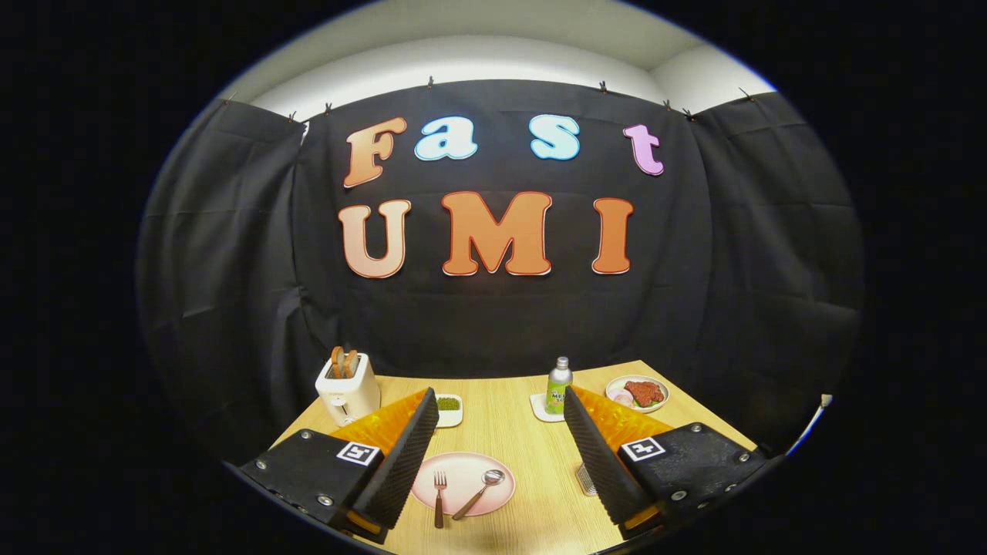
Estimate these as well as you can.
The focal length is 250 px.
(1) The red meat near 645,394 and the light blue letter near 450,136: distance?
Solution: My estimate is 43.0 inches.
